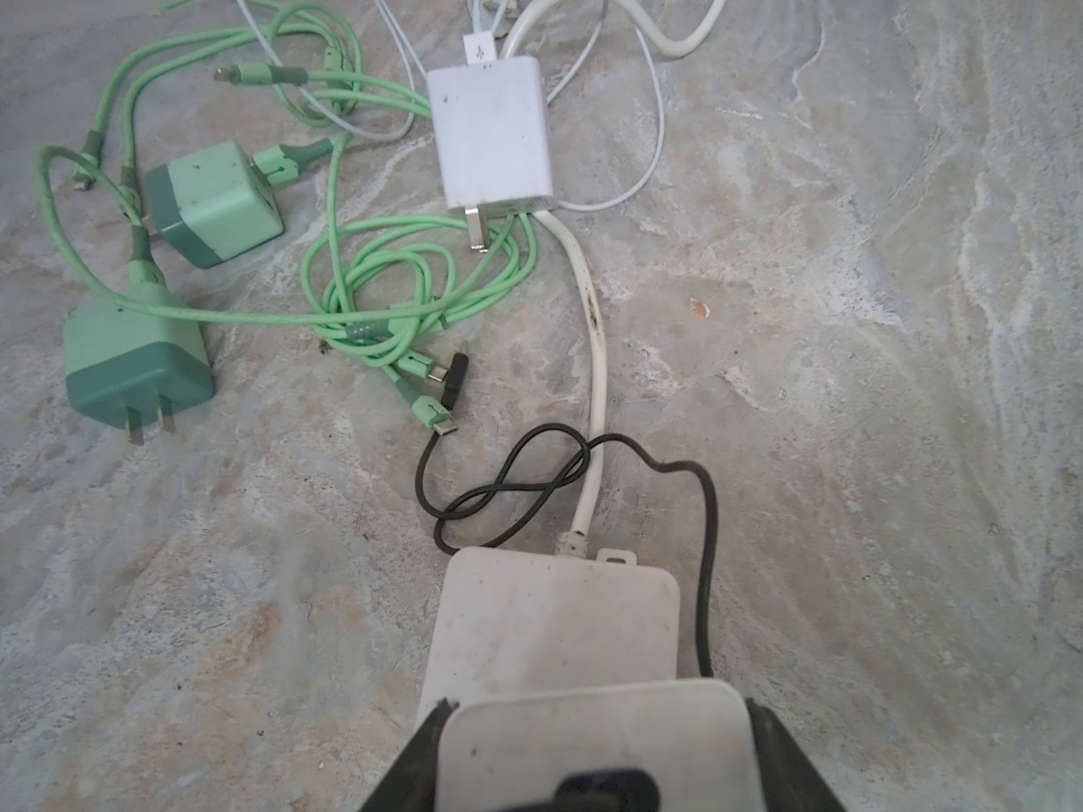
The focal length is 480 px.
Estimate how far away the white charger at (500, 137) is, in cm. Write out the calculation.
Real size ≈ 5.0 cm
Edge pixels: (436, 149), (547, 130)
Apparent size = √((547 − 436)² + (149 − 130)²) = 113 px
Depth = focal length × real size ÷ apparent size = 480 × 5.0 ÷ 113 = 21.2 cm
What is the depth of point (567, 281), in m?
0.24
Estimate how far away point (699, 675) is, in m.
0.18
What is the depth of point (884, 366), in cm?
21.8
